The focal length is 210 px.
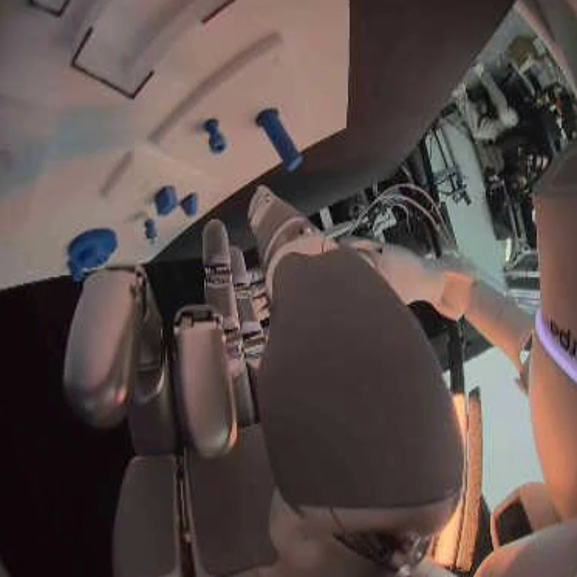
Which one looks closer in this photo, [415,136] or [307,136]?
[307,136]

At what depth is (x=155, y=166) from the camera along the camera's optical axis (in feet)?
0.487

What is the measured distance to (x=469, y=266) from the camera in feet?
1.324

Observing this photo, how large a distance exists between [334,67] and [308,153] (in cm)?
14.0

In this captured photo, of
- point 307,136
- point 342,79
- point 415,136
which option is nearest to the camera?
point 342,79

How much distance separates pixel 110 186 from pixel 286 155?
0.508ft

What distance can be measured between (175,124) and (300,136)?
0.146 metres

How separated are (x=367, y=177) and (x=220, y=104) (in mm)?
475

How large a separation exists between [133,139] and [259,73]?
0.319 feet

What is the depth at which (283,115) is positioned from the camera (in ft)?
0.559

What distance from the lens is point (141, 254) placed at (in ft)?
0.991

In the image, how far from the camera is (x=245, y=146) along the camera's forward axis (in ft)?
0.623

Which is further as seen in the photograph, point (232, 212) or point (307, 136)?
point (232, 212)

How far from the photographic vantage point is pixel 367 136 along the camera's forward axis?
289mm

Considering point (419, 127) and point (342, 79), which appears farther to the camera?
point (419, 127)

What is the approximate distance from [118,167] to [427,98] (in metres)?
0.374

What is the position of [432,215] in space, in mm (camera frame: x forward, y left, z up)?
(532, -432, 179)

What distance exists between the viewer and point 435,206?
20.42 inches

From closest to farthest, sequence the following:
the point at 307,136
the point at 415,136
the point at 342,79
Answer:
the point at 342,79 < the point at 307,136 < the point at 415,136

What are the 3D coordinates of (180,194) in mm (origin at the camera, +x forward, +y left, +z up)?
(207, 120, 84)

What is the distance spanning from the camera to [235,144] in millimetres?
180

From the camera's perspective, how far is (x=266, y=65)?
111 millimetres

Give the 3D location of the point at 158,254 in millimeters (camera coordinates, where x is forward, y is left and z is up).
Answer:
(347, 242, 52)
